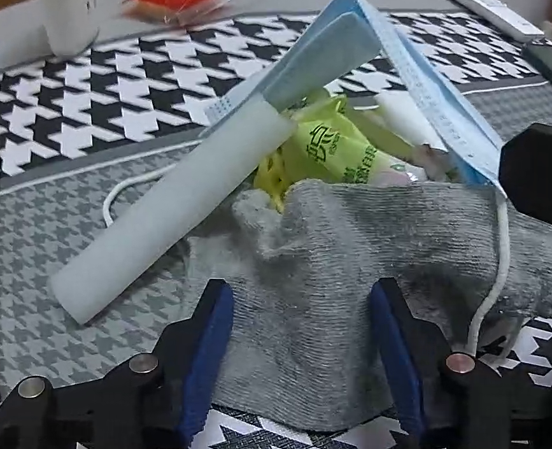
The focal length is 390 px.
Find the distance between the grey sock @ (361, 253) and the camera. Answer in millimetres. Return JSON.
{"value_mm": 119}
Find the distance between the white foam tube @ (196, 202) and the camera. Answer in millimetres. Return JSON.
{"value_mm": 138}
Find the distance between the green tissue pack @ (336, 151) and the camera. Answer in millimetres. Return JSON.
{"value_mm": 130}
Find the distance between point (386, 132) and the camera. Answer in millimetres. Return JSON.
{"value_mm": 131}
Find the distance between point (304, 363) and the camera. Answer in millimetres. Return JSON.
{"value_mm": 117}
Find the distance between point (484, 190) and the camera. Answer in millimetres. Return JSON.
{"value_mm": 109}
